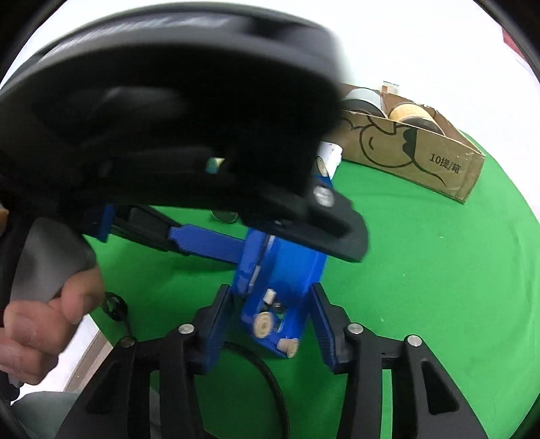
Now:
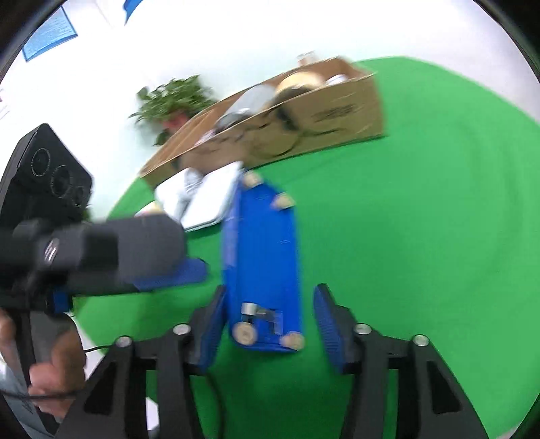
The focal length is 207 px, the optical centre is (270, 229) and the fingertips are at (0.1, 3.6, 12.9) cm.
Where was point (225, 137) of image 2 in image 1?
[349, 118]
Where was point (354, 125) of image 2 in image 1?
[449, 181]
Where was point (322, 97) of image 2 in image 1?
[446, 146]
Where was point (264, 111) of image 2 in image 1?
[398, 123]
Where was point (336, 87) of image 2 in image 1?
[459, 146]
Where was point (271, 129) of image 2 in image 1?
[393, 141]
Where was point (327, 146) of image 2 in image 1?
[421, 183]
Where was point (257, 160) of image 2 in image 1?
[359, 156]
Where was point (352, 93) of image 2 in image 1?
[466, 158]
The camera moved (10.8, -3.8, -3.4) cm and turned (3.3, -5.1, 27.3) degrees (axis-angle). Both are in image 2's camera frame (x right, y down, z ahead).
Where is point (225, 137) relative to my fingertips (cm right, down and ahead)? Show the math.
Match in image 1: (349, 118)
Lens distortion: too large to triangulate
Depth ≈ 26.8 cm
Right of the camera ≈ -6.4 cm
Down from the camera ≈ -13.1 cm
From the fingertips = (right, down, depth) − fingertips = (-6.4, -13.1, 26.8) − (0.1, 3.6, 12.9) = (-6.5, -16.7, 13.9) cm
Between the fingers? no
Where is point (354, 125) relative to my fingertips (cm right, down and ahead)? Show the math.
Match in image 1: (449, 181)
Lens distortion: too large to triangulate
Depth ≈ 22.1 cm
Right of the camera ≈ 10.6 cm
Down from the camera ≈ -13.2 cm
From the fingertips = (right, down, depth) − fingertips = (10.6, -13.2, 22.1) − (0.1, 3.6, 12.9) = (10.5, -16.8, 9.2) cm
Between the fingers? no
